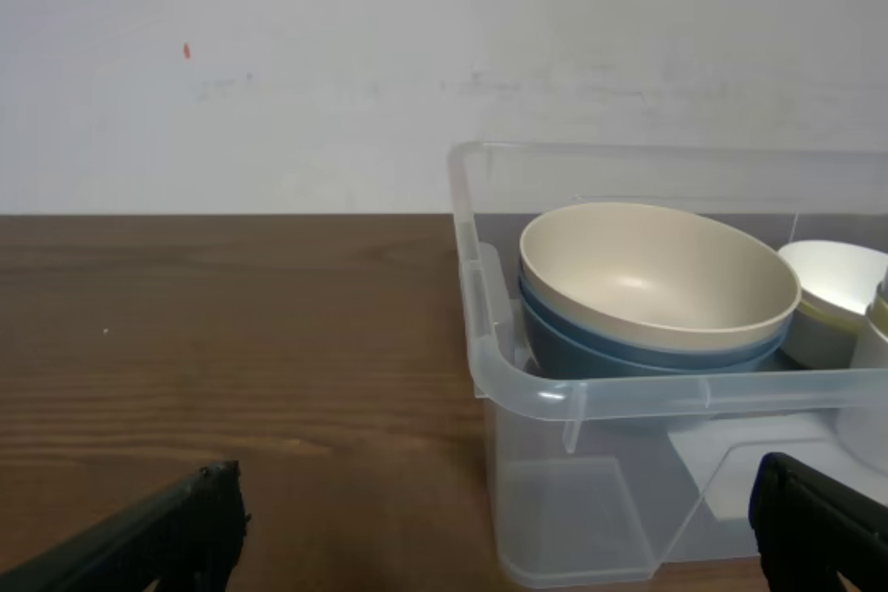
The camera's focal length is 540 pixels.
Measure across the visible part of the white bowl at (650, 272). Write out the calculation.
Physical span ≈ 16.1 cm
Opposite edges: (521, 252), (796, 302)
Span in pixels = √((796 − 521)² + (302 − 252)²) = 280 px
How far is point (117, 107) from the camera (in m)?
0.520
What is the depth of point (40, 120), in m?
0.519
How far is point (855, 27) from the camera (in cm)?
55.1
